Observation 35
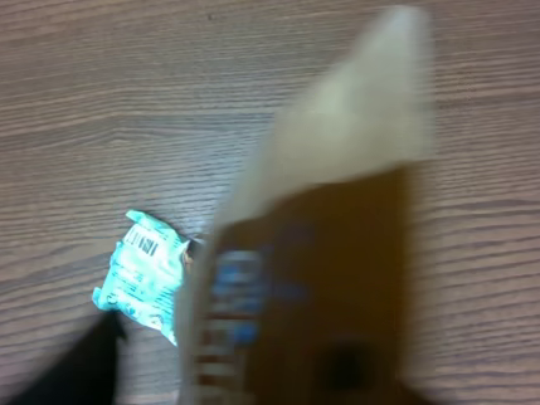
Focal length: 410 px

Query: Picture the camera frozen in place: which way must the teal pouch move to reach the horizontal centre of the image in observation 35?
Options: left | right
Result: right
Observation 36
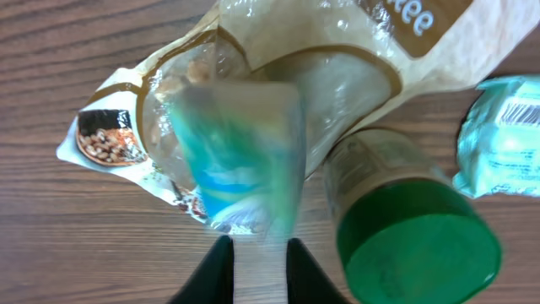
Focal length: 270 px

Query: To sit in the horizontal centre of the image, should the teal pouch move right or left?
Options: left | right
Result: left
